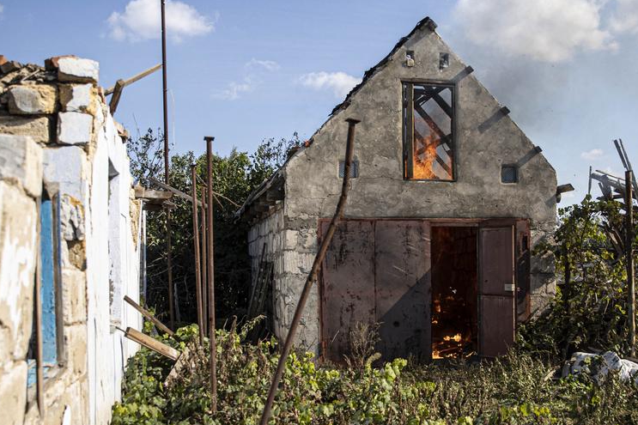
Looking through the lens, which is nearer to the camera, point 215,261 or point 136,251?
point 136,251

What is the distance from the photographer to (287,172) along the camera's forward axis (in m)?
8.51

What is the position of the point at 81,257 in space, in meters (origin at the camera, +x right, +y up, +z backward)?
(-1.39, -0.27, -3.77)

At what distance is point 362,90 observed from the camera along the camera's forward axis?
8962 millimetres

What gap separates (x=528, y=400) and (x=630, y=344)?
252cm

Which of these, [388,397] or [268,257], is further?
[268,257]

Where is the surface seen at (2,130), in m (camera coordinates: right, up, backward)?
(-2.16, 0.55, -4.51)

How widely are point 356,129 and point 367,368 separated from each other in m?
4.39

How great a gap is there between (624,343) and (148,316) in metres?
6.00

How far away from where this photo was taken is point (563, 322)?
8603 mm

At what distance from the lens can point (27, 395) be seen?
2.63 metres

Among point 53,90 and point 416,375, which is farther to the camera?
point 416,375

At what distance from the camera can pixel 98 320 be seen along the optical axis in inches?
176

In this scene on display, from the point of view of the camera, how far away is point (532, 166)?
9.13 meters

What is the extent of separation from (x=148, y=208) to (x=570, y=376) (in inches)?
276

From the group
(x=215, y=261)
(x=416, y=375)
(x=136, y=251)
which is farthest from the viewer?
(x=215, y=261)

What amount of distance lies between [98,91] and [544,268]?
6.73 m

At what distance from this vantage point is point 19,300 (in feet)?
7.86

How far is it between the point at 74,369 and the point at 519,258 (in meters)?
6.96

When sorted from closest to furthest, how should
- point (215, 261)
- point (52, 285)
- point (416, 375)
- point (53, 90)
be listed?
point (52, 285) → point (53, 90) → point (416, 375) → point (215, 261)

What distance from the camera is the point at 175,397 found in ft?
17.1

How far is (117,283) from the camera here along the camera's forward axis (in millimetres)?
6296

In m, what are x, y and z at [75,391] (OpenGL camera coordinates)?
(-1.34, -0.99, -3.49)
